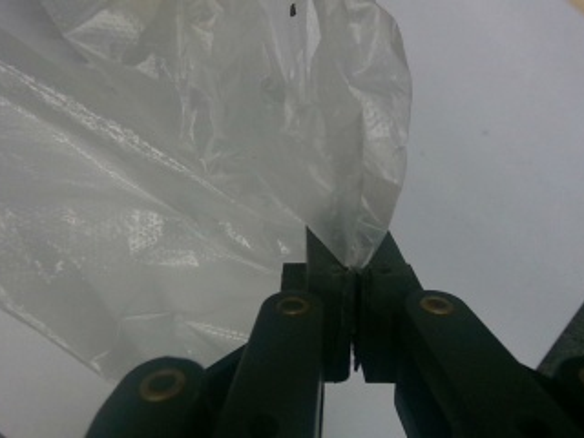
camera distance: pixel [311, 303] less than pixel [495, 278]? Answer in JSON. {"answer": true}
Which sits closer to the camera, pixel [37, 108] or pixel [269, 344], in this frame? Answer in JSON. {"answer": "pixel [269, 344]"}
Find the depth of pixel [166, 121]. Answer in meters. Answer in JSON. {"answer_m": 0.246}
In the actual world, pixel [37, 108] is how far from pixel [448, 110] (meters)? Answer in JSON. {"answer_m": 0.274}
Give the depth of pixel [448, 110] relative to the camera. Answer in meters. Answer in JSON. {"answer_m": 0.277}
How far apart are pixel [166, 121] and pixel [311, 303] in real space, point to point (meters)? Answer in JSON. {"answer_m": 0.204}
